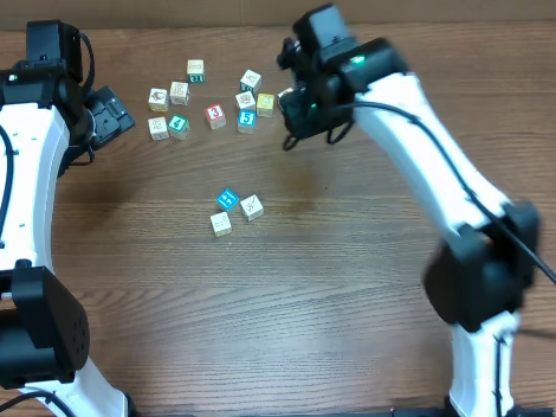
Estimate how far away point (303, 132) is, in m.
0.750
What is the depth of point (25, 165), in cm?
49.1
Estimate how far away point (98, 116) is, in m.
0.725
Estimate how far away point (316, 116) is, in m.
0.724
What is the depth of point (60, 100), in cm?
54.6
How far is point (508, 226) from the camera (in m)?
0.525
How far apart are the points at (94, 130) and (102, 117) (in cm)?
3.1
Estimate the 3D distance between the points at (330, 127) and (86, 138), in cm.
32.8
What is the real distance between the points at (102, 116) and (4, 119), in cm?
21.6
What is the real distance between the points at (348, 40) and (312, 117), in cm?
12.5
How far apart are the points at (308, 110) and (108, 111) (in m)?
0.269
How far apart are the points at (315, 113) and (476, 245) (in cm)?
31.1
